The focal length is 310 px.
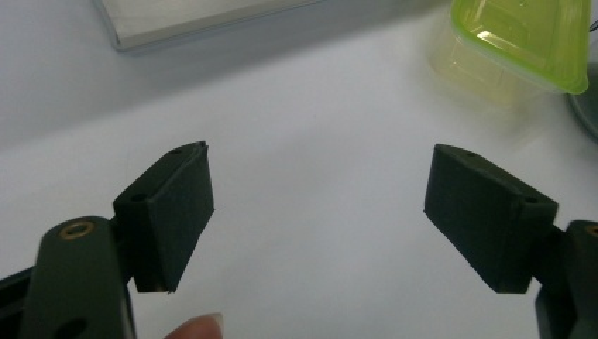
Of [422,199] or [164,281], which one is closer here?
[164,281]

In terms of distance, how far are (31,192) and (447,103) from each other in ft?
0.982

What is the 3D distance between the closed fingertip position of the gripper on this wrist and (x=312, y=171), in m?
0.102

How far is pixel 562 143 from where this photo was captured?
26.8 cm

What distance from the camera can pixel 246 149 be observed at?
0.207 m

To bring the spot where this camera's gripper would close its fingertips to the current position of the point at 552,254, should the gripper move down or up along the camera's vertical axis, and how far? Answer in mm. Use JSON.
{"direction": "down", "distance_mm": 25}

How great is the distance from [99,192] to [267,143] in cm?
10.5

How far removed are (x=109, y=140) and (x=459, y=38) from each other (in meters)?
0.250

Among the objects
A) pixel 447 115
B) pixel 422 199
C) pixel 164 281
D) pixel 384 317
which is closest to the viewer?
pixel 164 281

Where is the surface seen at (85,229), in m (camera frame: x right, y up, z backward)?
(-0.049, -0.014, -0.070)

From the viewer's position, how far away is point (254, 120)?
216 mm

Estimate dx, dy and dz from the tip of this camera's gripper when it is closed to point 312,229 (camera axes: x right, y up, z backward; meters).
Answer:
(0.004, -0.042, -0.086)

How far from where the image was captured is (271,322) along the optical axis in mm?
168

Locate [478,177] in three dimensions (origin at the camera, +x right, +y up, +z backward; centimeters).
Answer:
(5.0, -0.2, -8.4)

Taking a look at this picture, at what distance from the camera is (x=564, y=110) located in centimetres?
28.5

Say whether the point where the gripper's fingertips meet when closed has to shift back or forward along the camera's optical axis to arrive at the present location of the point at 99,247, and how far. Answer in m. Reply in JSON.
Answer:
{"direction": "back", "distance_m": 0.044}

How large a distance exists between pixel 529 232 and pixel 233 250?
0.477ft

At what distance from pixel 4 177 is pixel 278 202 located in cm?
15.5

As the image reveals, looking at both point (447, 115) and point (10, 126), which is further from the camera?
point (447, 115)

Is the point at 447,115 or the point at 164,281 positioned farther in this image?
the point at 447,115

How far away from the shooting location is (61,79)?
7.89 inches

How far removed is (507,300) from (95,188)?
268 millimetres

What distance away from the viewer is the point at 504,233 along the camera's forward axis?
0.077 metres

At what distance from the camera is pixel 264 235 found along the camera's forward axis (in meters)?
0.186

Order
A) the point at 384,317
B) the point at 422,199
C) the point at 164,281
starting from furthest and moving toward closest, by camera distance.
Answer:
1. the point at 422,199
2. the point at 384,317
3. the point at 164,281

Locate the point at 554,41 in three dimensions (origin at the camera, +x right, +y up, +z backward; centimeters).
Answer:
(20.0, 10.0, -23.8)

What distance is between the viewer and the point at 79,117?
0.193m
